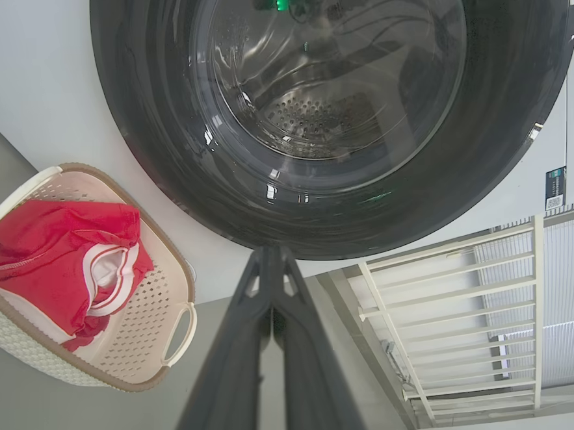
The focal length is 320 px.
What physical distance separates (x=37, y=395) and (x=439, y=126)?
0.652 meters

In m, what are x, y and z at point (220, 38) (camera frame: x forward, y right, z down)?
(0.393, -0.084, -0.221)

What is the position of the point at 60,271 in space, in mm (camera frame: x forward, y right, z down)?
(387, -294, 73)

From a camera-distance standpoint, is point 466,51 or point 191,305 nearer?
point 466,51

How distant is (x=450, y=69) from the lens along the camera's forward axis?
1.227 feet

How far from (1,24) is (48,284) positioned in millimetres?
320

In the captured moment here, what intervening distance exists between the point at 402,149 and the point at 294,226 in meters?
0.188

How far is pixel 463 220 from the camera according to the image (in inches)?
18.19

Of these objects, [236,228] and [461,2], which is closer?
[461,2]

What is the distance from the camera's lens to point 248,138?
1.540ft

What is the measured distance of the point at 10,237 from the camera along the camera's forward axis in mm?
364

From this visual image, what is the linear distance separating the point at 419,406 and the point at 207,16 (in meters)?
2.619

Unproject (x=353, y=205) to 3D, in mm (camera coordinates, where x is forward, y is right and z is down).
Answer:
(485, 101, -14)

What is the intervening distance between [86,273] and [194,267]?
0.638 ft

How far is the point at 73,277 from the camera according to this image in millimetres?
399

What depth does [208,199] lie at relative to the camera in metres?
0.471

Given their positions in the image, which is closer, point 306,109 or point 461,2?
point 461,2

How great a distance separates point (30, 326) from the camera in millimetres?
325

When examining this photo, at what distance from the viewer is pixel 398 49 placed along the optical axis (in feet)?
1.280

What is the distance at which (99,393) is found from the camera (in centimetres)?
48.3

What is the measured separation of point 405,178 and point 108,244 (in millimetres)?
443
